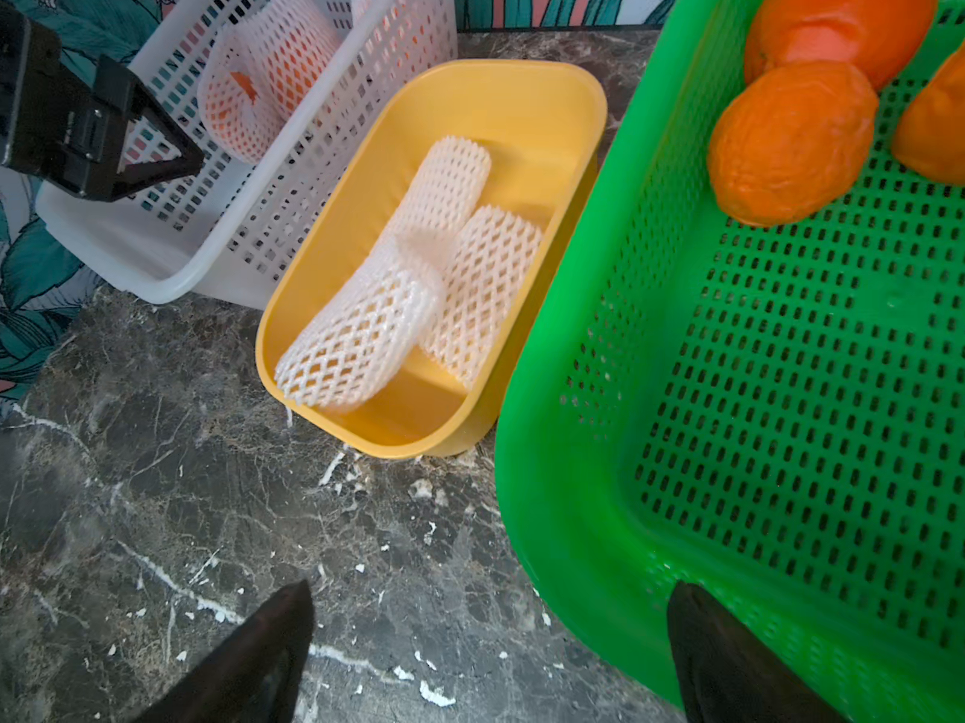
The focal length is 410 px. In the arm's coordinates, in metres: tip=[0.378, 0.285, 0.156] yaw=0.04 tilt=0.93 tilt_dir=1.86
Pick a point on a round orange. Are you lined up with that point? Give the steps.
Round orange: at (871, 34)
Where the gripper would land, going straight down: (529, 594)
Error right in the image ~ 0.170 m
Error up in the image ~ 0.225 m
Image right, in the arm's axes = (cos(yaw), sin(yaw)) = (cos(0.04), sin(0.04)) = (0.999, 0.040)
Image up, in the arm's axes = (-sin(yaw), cos(yaw)) = (-0.040, 0.999)
Move = error right * image right + error up * image up = 0.170 * (0.999, 0.040) + 0.225 * (-0.040, 0.999) = (0.161, 0.232) m
Goal = tip + move = (0.378, 0.285) + (0.161, 0.232) = (0.539, 0.517) m
Distance to move = sqrt(0.161**2 + 0.232**2) = 0.282 m
Lined up (within 0.02 m)? 0.282 >= 0.02, so no
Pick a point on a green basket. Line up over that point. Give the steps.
Green basket: at (787, 417)
Where the gripper would land, going straight down: (529, 594)
Error right in the image ~ 0.114 m
Error up in the image ~ 0.072 m
Image right, in the arm's axes = (cos(yaw), sin(yaw)) = (cos(0.04), sin(0.04)) = (0.999, 0.040)
Image up, in the arm's axes = (-sin(yaw), cos(yaw)) = (-0.040, 0.999)
Move = error right * image right + error up * image up = 0.114 * (0.999, 0.040) + 0.072 * (-0.040, 0.999) = (0.111, 0.076) m
Goal = tip + move = (0.378, 0.285) + (0.111, 0.076) = (0.489, 0.361) m
Distance to move = sqrt(0.111**2 + 0.076**2) = 0.135 m
Lined up before moving (within 0.02 m)? 0.135 >= 0.02, so no
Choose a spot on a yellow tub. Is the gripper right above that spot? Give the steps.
Yellow tub: at (529, 109)
Where the gripper would land, going straight down: (529, 594)
Error right in the image ~ 0.001 m
Error up in the image ~ 0.277 m
Image right, in the arm's axes = (cos(yaw), sin(yaw)) = (cos(0.04), sin(0.04)) = (0.999, 0.040)
Image up, in the arm's axes = (-sin(yaw), cos(yaw)) = (-0.040, 0.999)
Move = error right * image right + error up * image up = 0.001 * (0.999, 0.040) + 0.277 * (-0.040, 0.999) = (-0.010, 0.277) m
Goal = tip + move = (0.378, 0.285) + (-0.010, 0.277) = (0.368, 0.562) m
Distance to move = sqrt((-0.010)**2 + 0.277**2) = 0.277 m
Lined up (within 0.02 m)? 0.277 >= 0.02, so no
